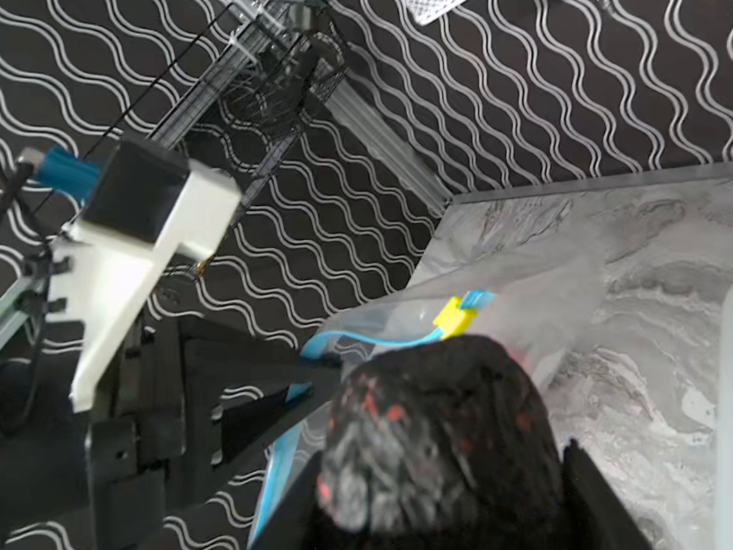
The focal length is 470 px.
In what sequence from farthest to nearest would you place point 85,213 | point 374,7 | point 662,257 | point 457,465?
point 374,7
point 662,257
point 85,213
point 457,465

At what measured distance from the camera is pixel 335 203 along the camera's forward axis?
2.519 feet

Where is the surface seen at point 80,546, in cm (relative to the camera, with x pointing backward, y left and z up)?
(-64.1, 31.5, -28.3)

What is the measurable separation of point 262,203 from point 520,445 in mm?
674

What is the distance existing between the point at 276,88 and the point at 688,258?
49.7 centimetres

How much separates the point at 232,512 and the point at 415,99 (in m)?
0.602

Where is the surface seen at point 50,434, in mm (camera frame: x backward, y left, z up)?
(-208, 115, -54)

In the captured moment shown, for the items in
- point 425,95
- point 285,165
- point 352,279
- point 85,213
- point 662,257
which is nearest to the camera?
point 85,213

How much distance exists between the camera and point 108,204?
18.0cm

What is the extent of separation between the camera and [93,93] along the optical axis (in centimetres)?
60.3

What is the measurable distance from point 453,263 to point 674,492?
410mm

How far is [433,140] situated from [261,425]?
1.902ft

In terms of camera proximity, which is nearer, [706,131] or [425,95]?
[706,131]

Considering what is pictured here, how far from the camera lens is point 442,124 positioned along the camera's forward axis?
0.688 metres

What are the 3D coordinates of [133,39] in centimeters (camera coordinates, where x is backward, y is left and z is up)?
(-62.0, 29.0, 28.3)

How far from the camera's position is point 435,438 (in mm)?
69

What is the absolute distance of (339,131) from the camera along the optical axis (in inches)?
30.15

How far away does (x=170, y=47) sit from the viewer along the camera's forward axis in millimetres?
640

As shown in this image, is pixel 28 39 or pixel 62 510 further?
pixel 28 39

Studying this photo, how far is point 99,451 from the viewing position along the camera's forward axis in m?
0.185

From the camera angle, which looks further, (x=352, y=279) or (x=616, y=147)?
(x=352, y=279)

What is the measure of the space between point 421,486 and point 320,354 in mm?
194

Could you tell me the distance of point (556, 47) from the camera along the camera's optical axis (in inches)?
17.94
